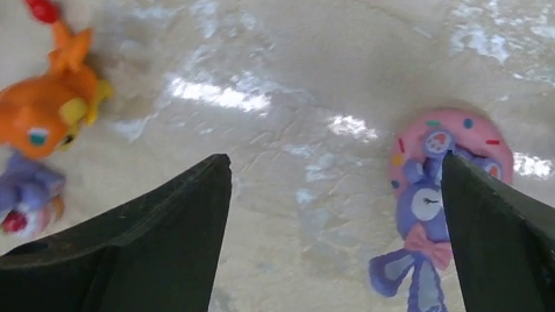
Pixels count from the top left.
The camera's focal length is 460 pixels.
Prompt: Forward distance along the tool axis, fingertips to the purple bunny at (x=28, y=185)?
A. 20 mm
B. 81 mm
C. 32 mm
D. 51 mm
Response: D

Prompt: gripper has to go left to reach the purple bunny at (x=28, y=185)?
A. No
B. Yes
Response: B

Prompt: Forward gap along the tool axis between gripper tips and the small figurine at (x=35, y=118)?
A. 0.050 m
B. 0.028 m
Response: A

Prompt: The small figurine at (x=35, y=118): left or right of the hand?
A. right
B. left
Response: B

